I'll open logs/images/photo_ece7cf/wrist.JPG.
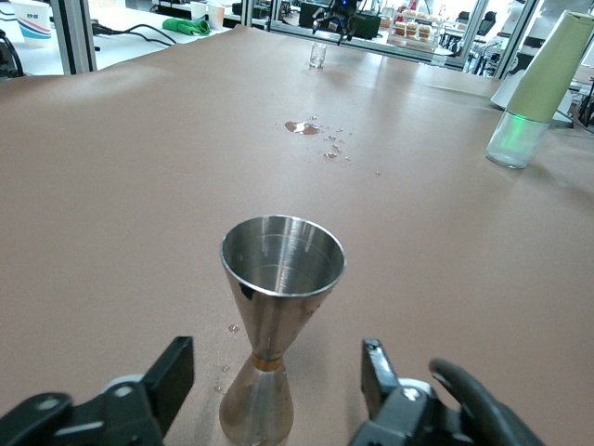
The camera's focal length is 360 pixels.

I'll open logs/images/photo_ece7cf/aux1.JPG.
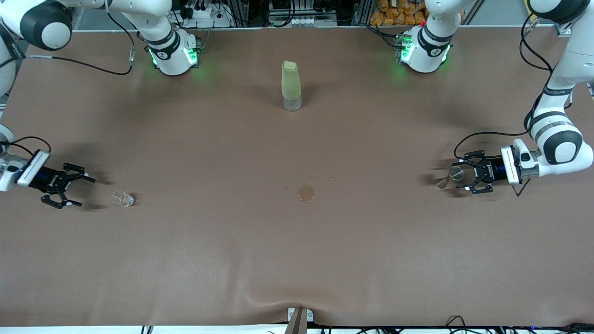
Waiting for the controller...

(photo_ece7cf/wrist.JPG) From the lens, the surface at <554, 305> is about 324 millimetres away.
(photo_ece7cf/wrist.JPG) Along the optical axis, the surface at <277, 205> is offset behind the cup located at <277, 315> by 266 millimetres.
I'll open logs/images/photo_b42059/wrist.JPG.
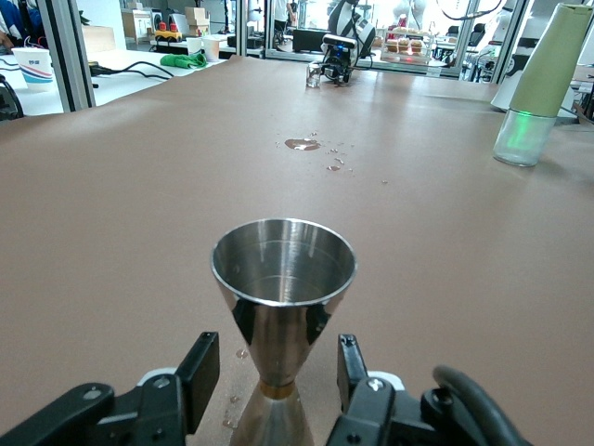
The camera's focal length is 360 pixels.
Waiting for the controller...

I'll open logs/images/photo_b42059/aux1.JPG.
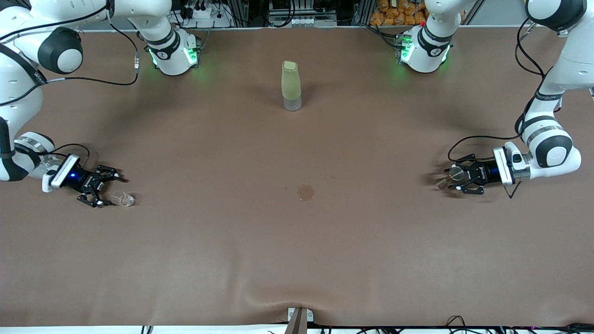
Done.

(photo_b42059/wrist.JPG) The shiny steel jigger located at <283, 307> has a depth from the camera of 98 millimetres.
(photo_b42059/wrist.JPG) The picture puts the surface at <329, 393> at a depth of 205 millimetres.
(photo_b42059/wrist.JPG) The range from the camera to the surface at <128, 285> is 269 millimetres.
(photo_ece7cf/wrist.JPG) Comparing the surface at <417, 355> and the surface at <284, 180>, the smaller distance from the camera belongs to the surface at <417, 355>.
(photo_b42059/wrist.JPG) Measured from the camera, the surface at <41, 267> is 277 millimetres away.
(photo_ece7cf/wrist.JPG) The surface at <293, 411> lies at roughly 196 millimetres from the camera.
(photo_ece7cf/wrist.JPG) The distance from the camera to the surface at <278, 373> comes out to 168 millimetres.
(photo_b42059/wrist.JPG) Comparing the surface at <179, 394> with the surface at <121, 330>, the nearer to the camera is the surface at <179, 394>.
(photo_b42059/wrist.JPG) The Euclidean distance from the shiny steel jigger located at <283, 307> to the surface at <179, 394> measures 45 millimetres.
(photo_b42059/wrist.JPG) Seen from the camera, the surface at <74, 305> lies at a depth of 247 millimetres.
